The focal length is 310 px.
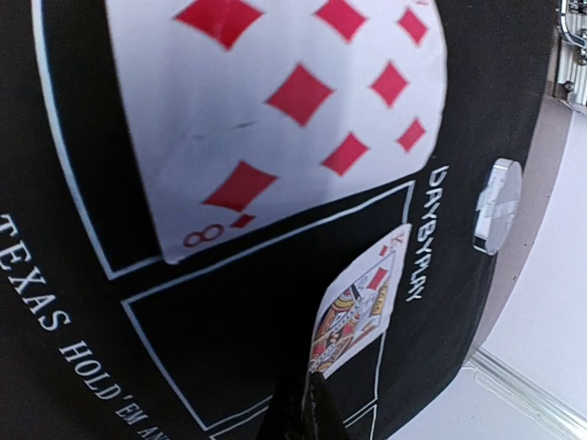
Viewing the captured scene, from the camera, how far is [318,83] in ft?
0.183

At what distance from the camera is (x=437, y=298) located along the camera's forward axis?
0.540ft

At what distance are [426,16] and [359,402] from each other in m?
0.191

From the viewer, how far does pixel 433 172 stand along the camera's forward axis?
0.110 meters

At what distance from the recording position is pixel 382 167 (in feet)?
0.276

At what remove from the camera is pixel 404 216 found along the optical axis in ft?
0.359

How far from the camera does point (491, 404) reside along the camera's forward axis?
470 millimetres

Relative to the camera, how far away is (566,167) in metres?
0.366

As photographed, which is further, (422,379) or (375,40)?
(422,379)

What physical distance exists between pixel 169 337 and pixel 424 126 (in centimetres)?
9.2

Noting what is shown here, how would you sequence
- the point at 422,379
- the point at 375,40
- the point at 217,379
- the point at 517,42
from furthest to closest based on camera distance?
the point at 422,379, the point at 517,42, the point at 217,379, the point at 375,40

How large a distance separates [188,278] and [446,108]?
0.326 ft

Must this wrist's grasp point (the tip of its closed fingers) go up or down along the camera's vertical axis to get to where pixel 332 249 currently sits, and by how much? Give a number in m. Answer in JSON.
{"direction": "up", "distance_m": 0.045}

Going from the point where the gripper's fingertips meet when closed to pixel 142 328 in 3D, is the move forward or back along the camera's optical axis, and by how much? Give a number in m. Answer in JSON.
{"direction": "back", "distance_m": 0.029}

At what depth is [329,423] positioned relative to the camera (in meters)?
0.062

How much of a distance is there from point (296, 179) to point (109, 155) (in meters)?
0.038

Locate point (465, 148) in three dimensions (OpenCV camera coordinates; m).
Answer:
(0.072, -0.030, 0.118)

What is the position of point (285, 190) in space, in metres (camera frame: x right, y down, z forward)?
(-0.003, -0.006, 0.066)

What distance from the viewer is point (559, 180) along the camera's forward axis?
37.9 cm

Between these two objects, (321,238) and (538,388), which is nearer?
(321,238)

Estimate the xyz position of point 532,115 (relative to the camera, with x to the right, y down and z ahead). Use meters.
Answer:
(0.162, -0.071, 0.165)

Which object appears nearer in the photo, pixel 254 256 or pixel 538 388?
pixel 254 256

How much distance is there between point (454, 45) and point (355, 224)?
7.2 cm

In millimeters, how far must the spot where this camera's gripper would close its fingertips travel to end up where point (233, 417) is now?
34

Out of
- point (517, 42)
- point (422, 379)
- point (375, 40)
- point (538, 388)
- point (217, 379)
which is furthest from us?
point (538, 388)

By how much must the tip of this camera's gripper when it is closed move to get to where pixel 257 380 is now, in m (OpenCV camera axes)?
(-0.016, 0.002, 0.005)
